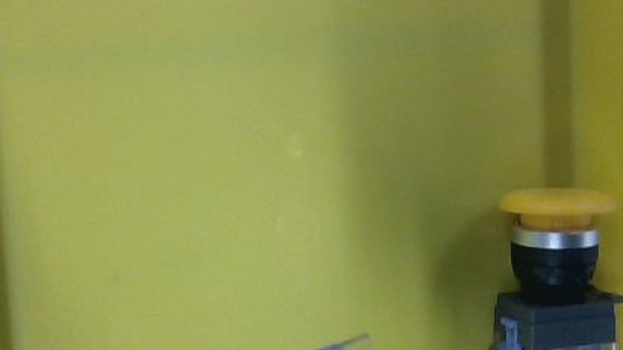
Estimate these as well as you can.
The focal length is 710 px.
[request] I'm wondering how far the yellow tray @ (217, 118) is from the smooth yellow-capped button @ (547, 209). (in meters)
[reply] approx. 0.117 m
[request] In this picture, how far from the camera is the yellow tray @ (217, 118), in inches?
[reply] approx. 9.7 in
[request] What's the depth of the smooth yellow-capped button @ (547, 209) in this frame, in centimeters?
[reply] approx. 23.9 cm
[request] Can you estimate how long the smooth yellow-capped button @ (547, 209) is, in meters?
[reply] approx. 0.036 m
